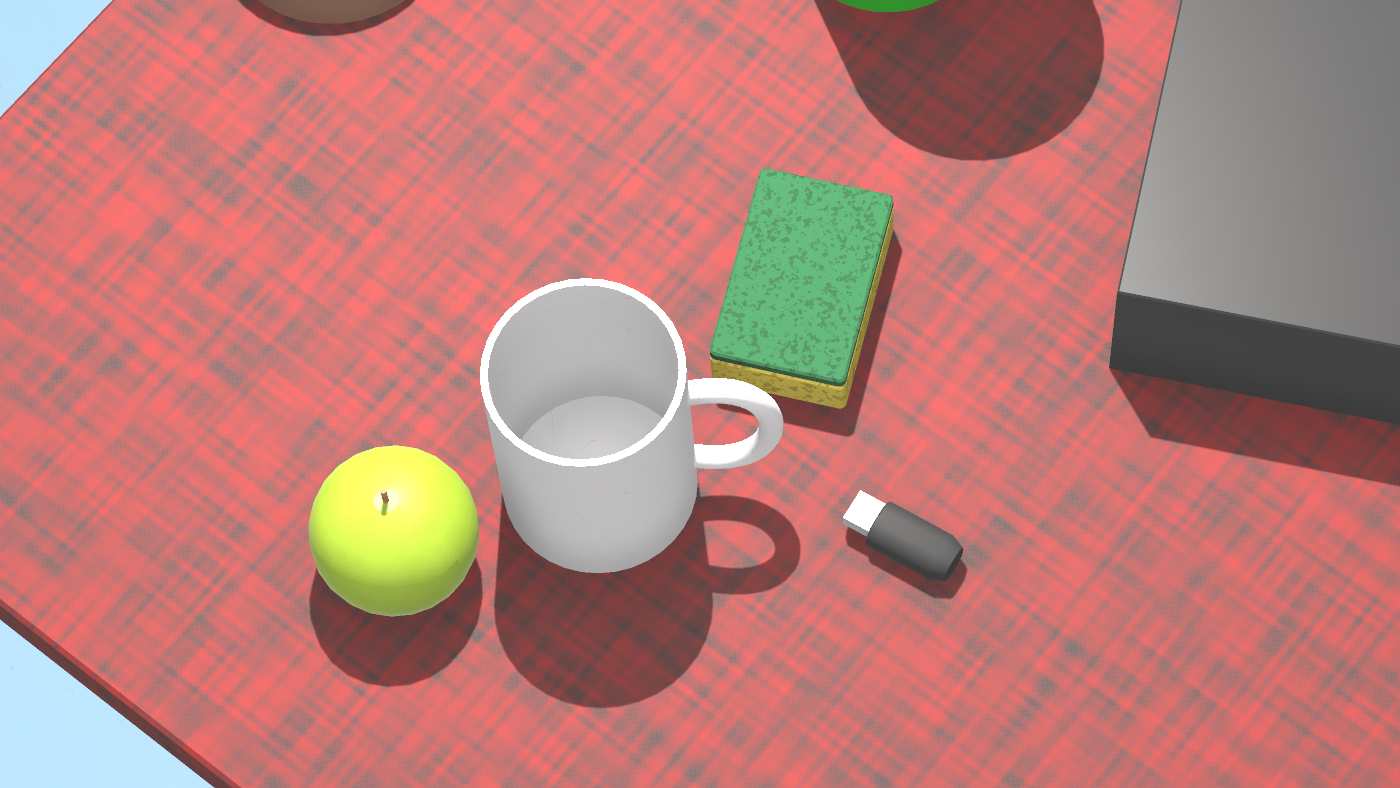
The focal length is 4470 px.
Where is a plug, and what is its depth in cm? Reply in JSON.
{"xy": [904, 537], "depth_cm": 181.2}
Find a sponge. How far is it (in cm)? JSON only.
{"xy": [802, 287], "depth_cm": 184.7}
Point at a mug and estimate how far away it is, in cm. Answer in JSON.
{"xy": [596, 403], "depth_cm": 185.6}
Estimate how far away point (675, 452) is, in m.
1.76
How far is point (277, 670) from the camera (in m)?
1.82
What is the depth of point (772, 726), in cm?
179.9
